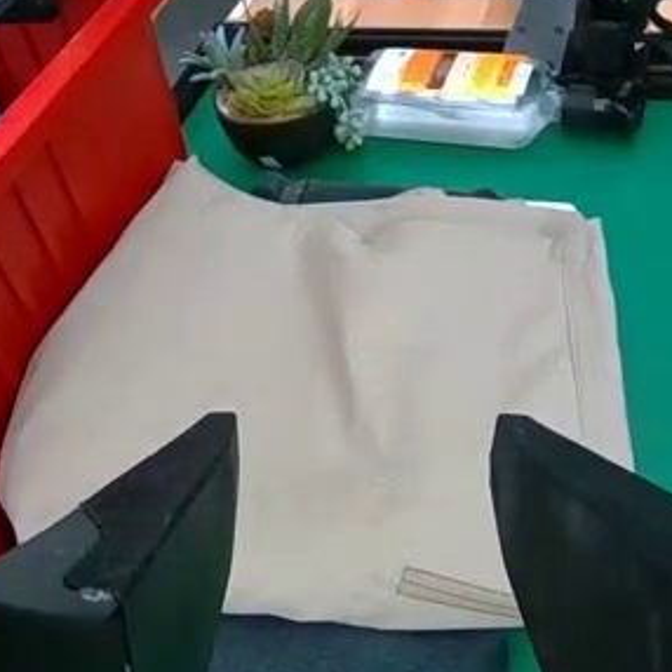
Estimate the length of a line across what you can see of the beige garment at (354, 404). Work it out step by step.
Physical size ~ 29.0 cm
Endpoints: (31, 365), (626, 437)
Apparent size = sqrt((626 - 31)**2 + (437 - 365)**2) = 599 px
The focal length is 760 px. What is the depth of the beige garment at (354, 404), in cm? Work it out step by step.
Distance = focal length * physical size / apparent size = 760 * 29.0 / 599 = 36.8 cm
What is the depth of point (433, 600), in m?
0.30
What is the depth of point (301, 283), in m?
0.42
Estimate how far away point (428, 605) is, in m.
0.30
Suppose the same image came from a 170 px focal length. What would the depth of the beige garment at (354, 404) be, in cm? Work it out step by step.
Distance = focal length * physical size / apparent size = 170 * 29.0 / 599 = 8.2 cm
